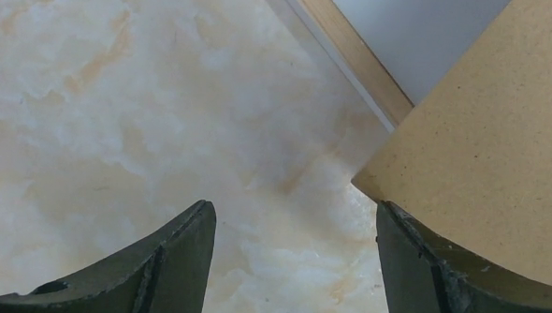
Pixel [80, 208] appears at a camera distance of 247 mm.
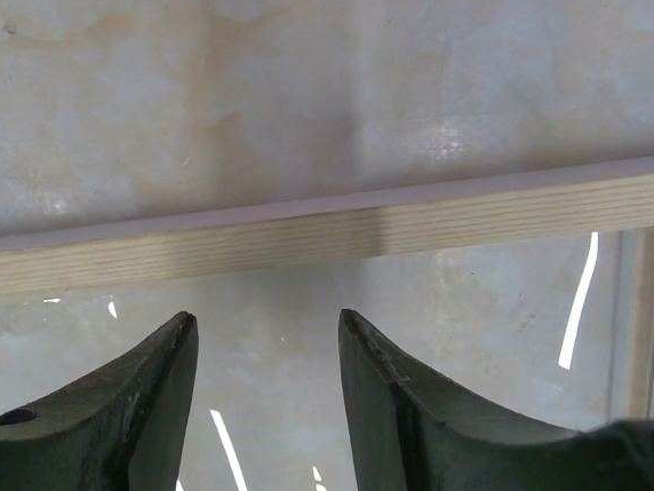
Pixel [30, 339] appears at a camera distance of 172 mm.
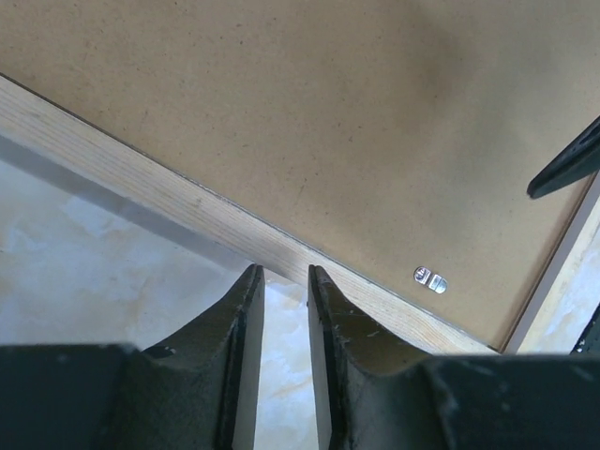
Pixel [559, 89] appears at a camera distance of 222 mm.
